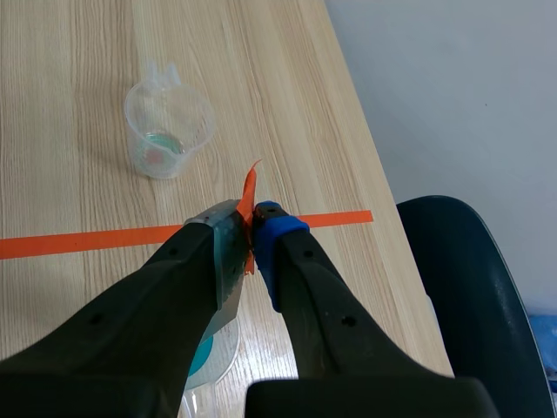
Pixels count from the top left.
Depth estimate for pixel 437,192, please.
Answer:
1224 mm
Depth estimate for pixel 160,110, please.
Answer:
454 mm
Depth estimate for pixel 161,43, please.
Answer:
496 mm
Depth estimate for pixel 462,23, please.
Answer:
783 mm
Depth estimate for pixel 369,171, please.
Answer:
599 mm
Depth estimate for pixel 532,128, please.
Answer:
896 mm
